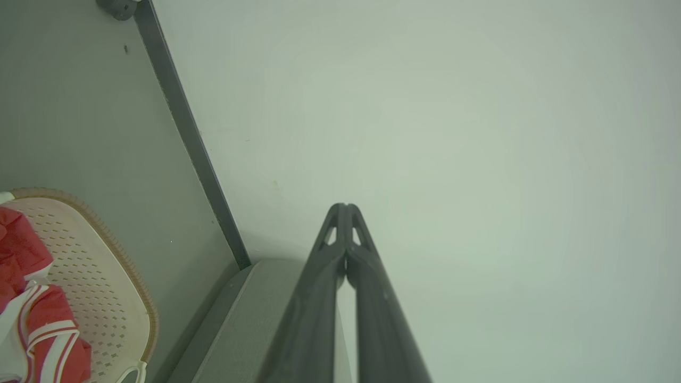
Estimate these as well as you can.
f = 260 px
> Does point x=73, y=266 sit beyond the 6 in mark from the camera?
yes
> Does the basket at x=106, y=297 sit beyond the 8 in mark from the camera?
yes
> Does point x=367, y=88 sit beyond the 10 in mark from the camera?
yes
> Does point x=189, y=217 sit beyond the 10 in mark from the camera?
yes
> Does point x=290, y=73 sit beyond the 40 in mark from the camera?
no
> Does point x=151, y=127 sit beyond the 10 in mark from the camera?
yes
